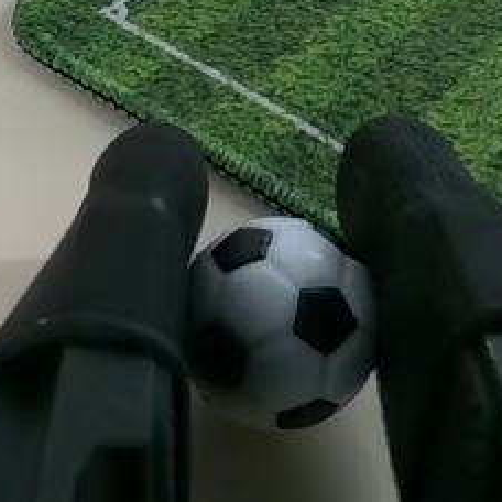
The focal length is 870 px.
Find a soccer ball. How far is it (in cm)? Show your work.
Location: (278, 318)
Opposite edges: (281, 216), (281, 428)
Apparent size = 428 - 216 = 212 px
Real size ≈ 2.1 cm
Depth = focal length · real size / apparent size = 870 · 2.1 / 212 = 8.6 cm
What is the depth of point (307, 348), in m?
0.081
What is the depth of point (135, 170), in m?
0.085
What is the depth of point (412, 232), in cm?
7.8
